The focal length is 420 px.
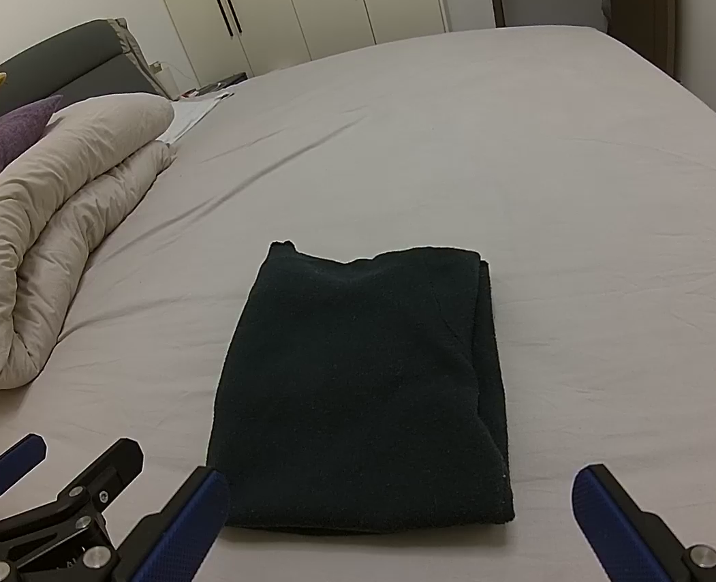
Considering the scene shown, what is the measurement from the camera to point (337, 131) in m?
0.78

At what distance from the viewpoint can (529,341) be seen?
12.70 inches

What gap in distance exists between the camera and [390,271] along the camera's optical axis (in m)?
0.38

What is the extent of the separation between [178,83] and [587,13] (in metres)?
3.06

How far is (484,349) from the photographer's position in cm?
29.7

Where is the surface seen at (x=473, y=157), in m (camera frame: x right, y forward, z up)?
(0.160, 0.565, 0.195)

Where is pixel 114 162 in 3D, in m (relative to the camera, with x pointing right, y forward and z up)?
(-0.581, 0.840, 0.320)

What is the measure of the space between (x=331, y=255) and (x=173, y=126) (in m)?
1.16

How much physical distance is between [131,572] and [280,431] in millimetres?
235

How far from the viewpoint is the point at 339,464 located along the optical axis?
261 millimetres

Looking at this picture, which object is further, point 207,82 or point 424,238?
point 207,82

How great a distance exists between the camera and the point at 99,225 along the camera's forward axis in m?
0.78

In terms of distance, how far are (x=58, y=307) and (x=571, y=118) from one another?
94.5cm

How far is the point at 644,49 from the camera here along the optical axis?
1.79 metres

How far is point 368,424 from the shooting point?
0.27 m

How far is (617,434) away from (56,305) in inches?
32.72

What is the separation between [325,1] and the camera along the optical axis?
194.9 cm

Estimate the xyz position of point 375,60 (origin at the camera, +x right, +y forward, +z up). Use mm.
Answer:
(37, 1196, 745)

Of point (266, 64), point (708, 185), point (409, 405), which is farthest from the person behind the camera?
point (266, 64)

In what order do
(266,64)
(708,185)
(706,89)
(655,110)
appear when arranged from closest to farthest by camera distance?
1. (708,185)
2. (655,110)
3. (706,89)
4. (266,64)

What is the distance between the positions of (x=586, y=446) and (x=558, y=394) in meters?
0.05

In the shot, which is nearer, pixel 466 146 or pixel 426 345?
pixel 426 345

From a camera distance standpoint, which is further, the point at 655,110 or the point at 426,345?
the point at 655,110
